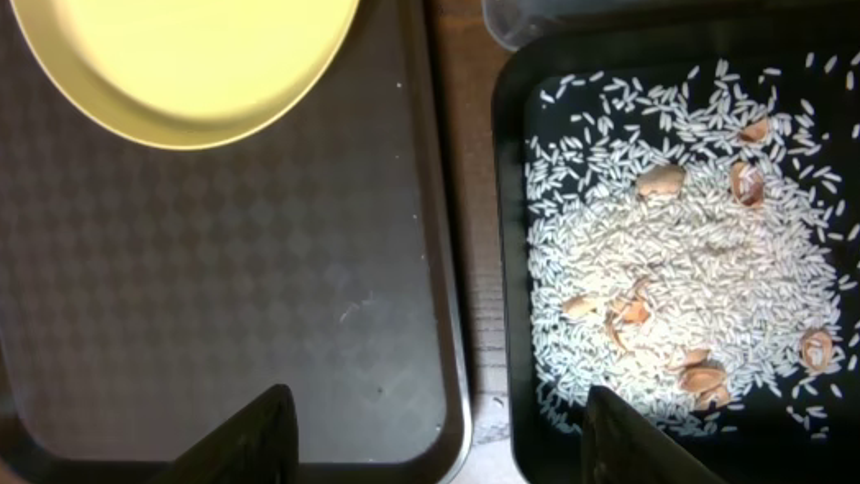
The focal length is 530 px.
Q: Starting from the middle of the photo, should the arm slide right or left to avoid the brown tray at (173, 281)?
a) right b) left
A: a
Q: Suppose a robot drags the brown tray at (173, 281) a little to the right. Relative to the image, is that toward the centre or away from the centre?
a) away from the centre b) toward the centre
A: b
